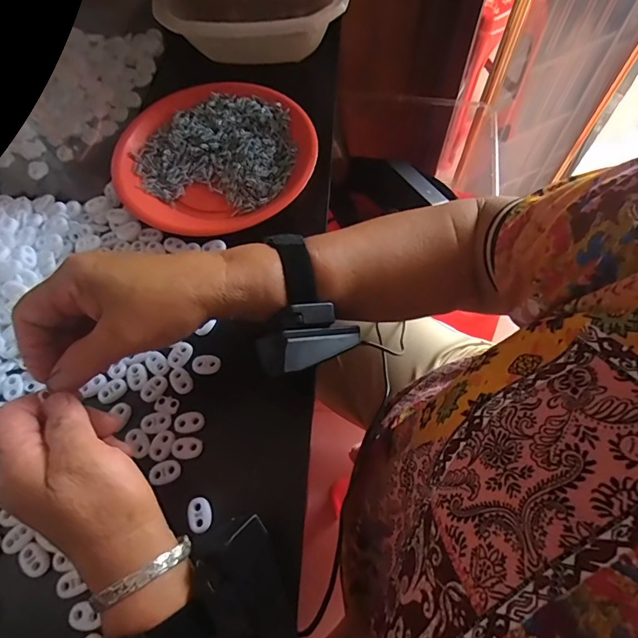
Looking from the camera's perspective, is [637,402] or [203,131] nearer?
[637,402]

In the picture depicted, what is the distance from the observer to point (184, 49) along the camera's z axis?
1.649 ft

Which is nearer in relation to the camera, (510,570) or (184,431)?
(510,570)

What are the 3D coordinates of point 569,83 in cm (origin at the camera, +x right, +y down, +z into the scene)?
(46.6, -43.8, 80.3)

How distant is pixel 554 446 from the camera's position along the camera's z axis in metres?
0.186

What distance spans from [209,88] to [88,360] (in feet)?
1.114

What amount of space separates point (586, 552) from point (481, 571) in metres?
0.047

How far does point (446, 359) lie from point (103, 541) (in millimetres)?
401

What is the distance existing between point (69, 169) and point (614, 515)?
0.460 metres

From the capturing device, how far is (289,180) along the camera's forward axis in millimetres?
413

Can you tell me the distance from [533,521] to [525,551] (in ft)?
0.041

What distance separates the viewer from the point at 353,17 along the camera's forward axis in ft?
2.408

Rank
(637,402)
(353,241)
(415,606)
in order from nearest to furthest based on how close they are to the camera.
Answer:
(637,402) → (415,606) → (353,241)

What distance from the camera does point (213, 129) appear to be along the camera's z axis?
0.441m

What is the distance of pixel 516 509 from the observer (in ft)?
0.619

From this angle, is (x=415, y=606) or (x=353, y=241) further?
(x=353, y=241)

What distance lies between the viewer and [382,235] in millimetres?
307

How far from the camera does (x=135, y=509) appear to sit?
8.91 inches

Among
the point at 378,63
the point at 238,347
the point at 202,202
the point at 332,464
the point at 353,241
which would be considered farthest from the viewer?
the point at 332,464

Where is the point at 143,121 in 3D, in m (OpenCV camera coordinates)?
(-0.181, -0.204, 0.446)

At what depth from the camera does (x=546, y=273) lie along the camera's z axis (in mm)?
248

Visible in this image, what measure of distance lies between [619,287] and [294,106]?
13.95 inches

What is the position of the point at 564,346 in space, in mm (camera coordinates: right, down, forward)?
(118, 13, 208)
